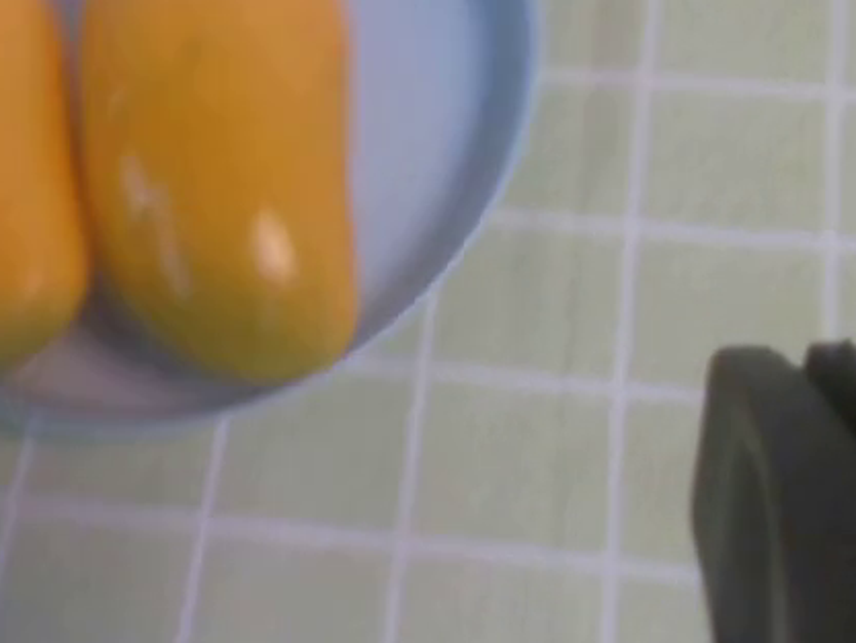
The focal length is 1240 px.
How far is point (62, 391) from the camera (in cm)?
32.2
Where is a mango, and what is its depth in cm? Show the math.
Location: (216, 29)
Opposite edges: (80, 132), (347, 125)
Size in the image = √((347 − 80)² + (132 − 125)²) = 267 px
Physical size ≈ 6.6 cm
Depth = focal length × physical size ÷ size in the image = 1240 × 6.6 ÷ 267 = 30.7 cm
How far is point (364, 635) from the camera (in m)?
0.299
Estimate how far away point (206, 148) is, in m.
0.285
